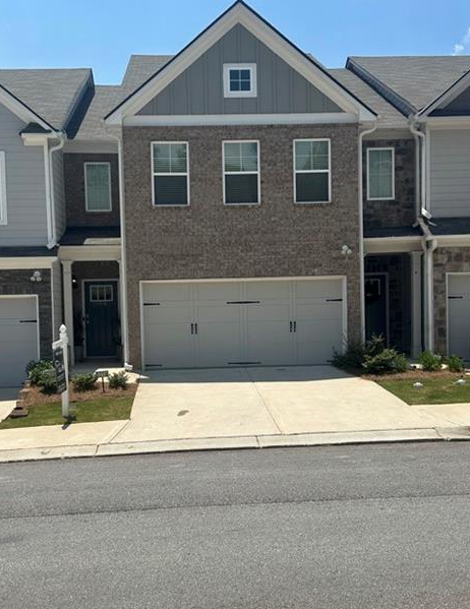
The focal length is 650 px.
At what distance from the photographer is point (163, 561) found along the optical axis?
5.65m

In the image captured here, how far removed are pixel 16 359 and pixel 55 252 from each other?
2.97 m

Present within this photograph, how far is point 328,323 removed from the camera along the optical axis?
697 inches

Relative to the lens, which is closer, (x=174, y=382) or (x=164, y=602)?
(x=164, y=602)

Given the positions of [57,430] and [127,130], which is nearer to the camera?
[57,430]

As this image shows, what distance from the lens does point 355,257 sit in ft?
56.8

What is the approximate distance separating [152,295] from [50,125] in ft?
17.2

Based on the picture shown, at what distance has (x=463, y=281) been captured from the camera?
17.8 meters

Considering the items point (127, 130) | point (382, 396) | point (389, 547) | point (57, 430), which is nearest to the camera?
point (389, 547)

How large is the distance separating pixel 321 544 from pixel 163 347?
11.8 metres

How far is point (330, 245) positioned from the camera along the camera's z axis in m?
17.3

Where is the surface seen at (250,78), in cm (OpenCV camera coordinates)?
(41, -592, 1724)

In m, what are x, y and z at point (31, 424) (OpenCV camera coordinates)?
(-3.77, 2.22, 11.85)

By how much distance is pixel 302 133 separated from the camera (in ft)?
56.7

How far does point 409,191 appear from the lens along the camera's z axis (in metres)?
18.9

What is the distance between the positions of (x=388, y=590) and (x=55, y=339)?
43.6 feet

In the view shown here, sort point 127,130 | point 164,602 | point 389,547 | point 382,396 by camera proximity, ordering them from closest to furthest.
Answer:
point 164,602, point 389,547, point 382,396, point 127,130

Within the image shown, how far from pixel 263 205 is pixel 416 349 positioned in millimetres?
6078

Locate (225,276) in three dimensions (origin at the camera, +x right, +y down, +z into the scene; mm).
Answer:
(-257, -746, 17093)

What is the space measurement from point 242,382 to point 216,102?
24.3 feet

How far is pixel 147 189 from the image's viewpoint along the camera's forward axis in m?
17.0

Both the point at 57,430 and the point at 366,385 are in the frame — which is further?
the point at 366,385

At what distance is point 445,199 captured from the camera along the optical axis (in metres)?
18.3
